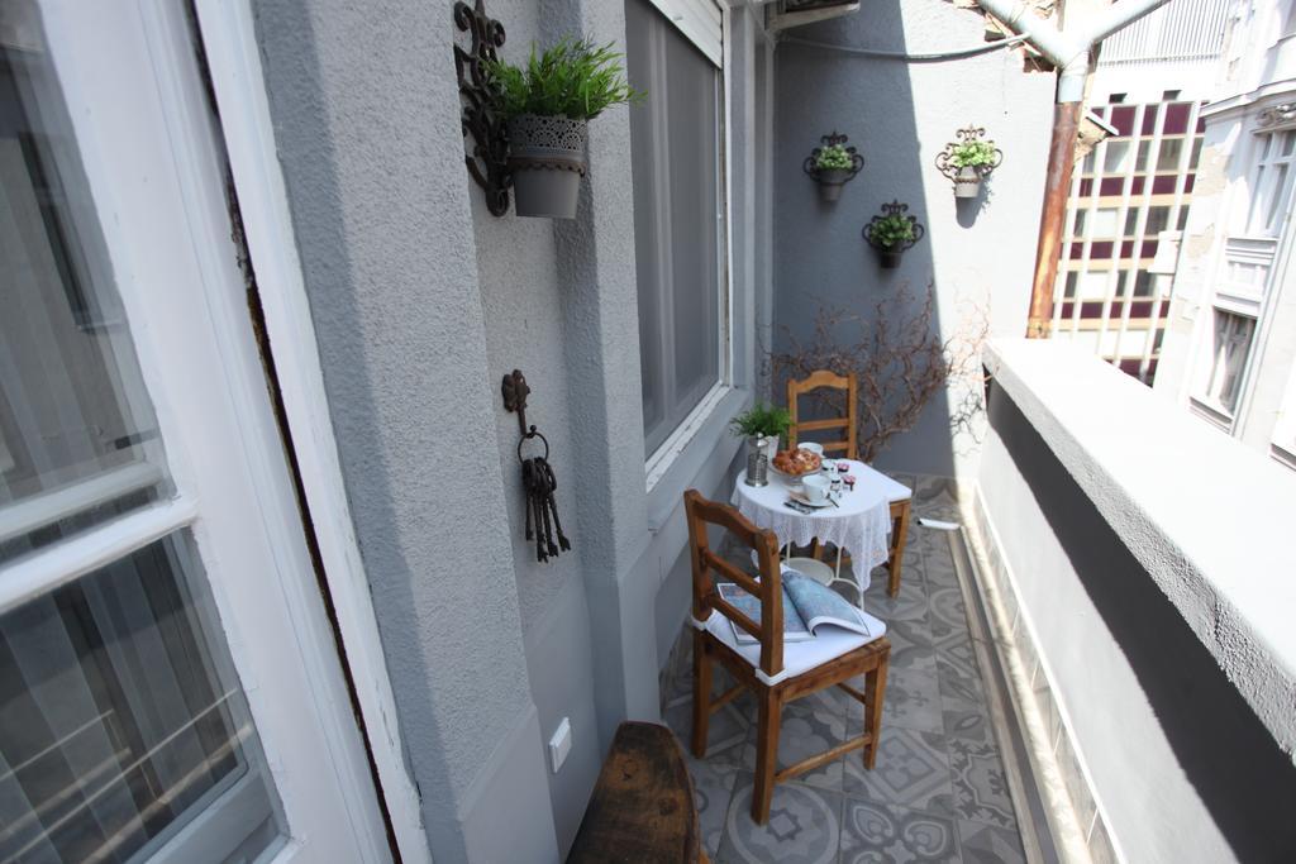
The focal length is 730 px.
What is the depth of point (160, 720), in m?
0.80
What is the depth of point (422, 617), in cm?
93.3
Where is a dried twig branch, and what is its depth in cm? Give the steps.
Pixel: (887, 364)
Edges: (766, 362), (978, 367)
Size in the image = √((978 − 766)² + (367 − 362)²) = 212 px
Actual size ≈ 96.0 cm
Depth = focal length × actual size / size in the image = 730 × 96.0 / 212 = 330.6 cm
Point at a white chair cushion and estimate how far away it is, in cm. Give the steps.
Pixel: (797, 650)
Edges: (695, 625), (885, 634)
Size in the image = √((885 − 695)² + (634 − 625)²) = 190 px
Actual size ≈ 43.8 cm
Depth = focal length × actual size / size in the image = 730 × 43.8 / 190 = 168.3 cm
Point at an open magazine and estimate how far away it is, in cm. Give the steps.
Pixel: (797, 609)
Edges: (720, 596), (863, 615)
Size in the image = √((863 − 720)² + (615 − 596)²) = 144 px
Actual size ≈ 34.5 cm
Depth = focal length × actual size / size in the image = 730 × 34.5 / 144 = 174.9 cm
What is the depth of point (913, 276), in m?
3.23
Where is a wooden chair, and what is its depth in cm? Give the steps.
Pixel: (770, 653)
Edges: (685, 492), (829, 759)
Size in the image = √((829 − 685)² + (759 − 492)²) = 303 px
Actual size ≈ 69.2 cm
Depth = focal length × actual size / size in the image = 730 × 69.2 / 303 = 166.7 cm
